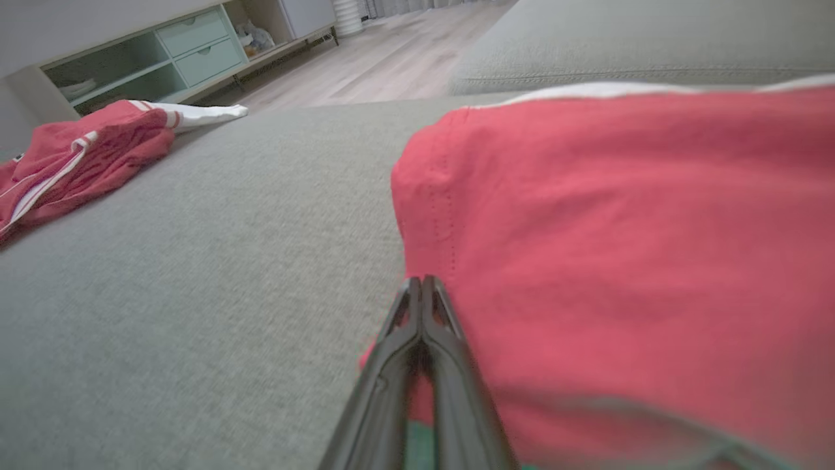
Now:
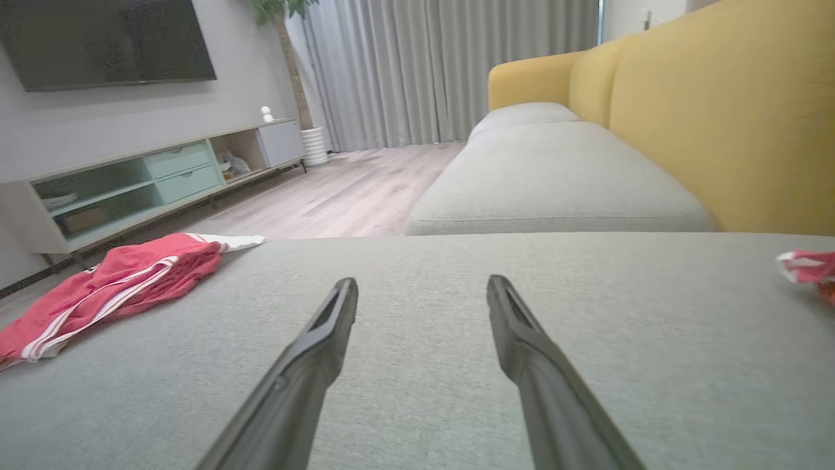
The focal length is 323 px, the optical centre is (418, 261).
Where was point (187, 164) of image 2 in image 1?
[204, 38]
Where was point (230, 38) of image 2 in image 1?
out of view
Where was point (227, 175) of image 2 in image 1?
[250, 51]
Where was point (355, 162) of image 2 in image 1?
[394, 28]
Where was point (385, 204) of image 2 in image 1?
[427, 79]
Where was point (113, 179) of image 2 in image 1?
[130, 61]
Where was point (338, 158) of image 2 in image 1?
[375, 25]
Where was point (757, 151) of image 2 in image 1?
out of view
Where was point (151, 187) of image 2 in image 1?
[169, 67]
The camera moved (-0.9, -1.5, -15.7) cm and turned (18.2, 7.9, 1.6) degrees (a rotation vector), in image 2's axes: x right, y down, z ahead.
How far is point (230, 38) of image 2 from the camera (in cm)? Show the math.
In image 1: out of view, so can't triangulate
Estimated depth ≈ 259.5 cm
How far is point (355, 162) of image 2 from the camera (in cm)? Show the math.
In image 1: (394, 28)
Lens distortion: small
Without the rotation = (394, 28) rotated by (-18.2, -7.9, -1.6) degrees = (351, 157)
Shift in y = 157 − 162 = -5 px, too small to triangulate
Estimated depth ≈ 320.8 cm
